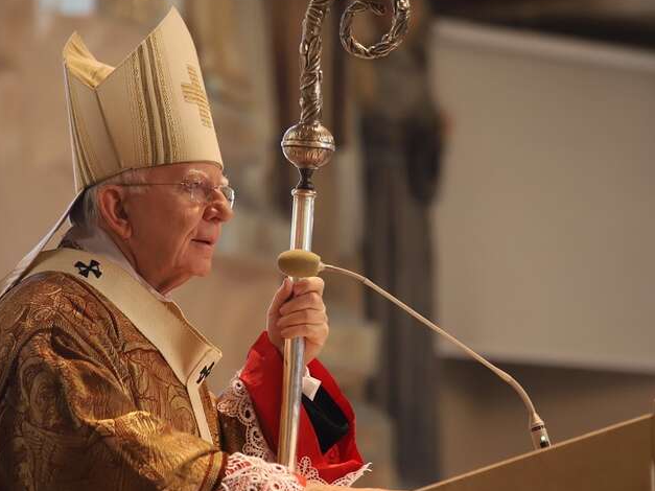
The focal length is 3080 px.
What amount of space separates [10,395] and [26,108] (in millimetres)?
9028

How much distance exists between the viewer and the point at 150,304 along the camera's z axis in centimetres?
600

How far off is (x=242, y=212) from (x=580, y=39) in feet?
26.5

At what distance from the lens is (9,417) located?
5264 millimetres

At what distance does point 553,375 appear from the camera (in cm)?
2501

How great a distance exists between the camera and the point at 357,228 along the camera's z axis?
70.4ft

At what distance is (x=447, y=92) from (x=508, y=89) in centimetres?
55

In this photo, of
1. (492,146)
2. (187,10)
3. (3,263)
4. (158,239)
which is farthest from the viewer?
(492,146)

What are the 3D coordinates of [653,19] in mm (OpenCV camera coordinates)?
(2577, -1788, 24333)

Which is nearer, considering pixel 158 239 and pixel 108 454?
pixel 108 454

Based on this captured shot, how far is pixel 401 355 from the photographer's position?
861 inches

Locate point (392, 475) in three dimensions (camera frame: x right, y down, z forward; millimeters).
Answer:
(445, 1582, 21173)

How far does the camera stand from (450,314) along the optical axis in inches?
921

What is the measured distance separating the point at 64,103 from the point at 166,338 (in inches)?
332

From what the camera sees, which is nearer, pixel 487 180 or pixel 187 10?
pixel 187 10

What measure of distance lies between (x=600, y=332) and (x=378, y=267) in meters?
2.74

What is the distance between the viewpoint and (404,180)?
22477 millimetres

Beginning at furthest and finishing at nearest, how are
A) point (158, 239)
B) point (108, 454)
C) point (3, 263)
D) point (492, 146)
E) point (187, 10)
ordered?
point (492, 146) > point (187, 10) > point (3, 263) > point (158, 239) > point (108, 454)

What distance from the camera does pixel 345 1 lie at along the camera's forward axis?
70.0 ft

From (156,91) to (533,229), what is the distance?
1749 cm

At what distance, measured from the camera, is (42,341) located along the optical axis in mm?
5352

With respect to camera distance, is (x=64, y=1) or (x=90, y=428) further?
(x=64, y=1)

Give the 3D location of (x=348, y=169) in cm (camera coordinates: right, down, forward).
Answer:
(14, -52, 2126)
